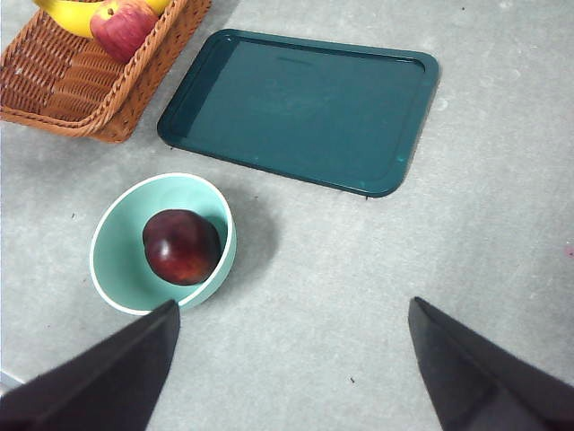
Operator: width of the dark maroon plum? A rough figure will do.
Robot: 6 cm.
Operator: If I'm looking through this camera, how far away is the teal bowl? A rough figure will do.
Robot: 35 cm.
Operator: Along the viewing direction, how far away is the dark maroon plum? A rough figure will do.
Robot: 32 cm.
